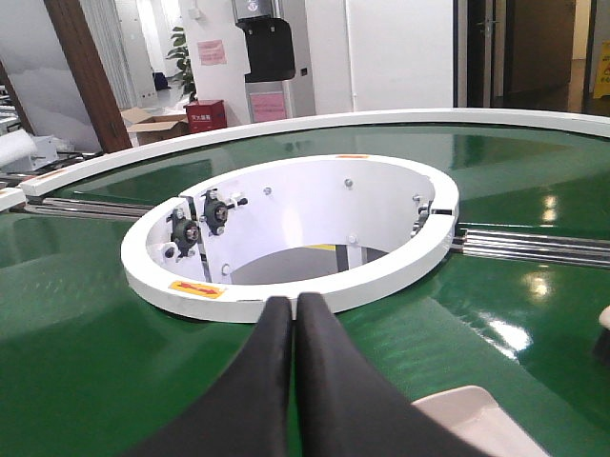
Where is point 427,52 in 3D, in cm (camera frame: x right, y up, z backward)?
(97.5, 113.4, -345.0)

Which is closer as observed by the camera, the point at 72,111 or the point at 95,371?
the point at 95,371

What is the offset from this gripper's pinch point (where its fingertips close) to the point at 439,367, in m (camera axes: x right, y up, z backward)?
(0.150, -0.135, -0.366)

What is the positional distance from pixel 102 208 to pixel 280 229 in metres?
0.425

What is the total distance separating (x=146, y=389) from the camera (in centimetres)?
51.2

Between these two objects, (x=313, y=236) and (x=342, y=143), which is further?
(x=342, y=143)

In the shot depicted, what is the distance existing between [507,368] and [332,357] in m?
0.460

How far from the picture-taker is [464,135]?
51.72 inches

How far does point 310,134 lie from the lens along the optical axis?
156.3 centimetres

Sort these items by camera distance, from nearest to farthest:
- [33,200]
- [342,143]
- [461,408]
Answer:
1. [461,408]
2. [33,200]
3. [342,143]

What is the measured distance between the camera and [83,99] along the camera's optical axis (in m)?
1.788

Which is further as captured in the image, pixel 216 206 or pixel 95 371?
pixel 216 206

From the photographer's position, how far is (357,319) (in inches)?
22.73

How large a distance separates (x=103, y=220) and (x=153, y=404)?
0.627 meters

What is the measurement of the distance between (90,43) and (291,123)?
82.0 cm

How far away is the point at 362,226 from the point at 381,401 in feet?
3.516

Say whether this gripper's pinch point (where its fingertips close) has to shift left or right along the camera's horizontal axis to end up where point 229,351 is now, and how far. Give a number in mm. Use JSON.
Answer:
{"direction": "left", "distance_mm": 76}

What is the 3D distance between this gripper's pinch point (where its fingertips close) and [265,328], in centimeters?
2.4

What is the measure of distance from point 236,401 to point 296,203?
3.545ft

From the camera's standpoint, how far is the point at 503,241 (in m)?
0.729

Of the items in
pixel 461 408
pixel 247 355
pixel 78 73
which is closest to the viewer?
pixel 247 355

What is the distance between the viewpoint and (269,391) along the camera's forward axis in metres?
0.074

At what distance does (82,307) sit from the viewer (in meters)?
0.691

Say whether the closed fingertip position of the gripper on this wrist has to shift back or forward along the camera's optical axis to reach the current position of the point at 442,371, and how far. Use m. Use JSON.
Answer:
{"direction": "forward", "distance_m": 0.360}

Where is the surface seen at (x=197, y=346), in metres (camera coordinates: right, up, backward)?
(-0.116, -0.168, -0.571)

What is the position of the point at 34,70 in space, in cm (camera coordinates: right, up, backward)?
(-100.7, 53.4, -184.3)

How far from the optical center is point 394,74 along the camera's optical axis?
3612 millimetres
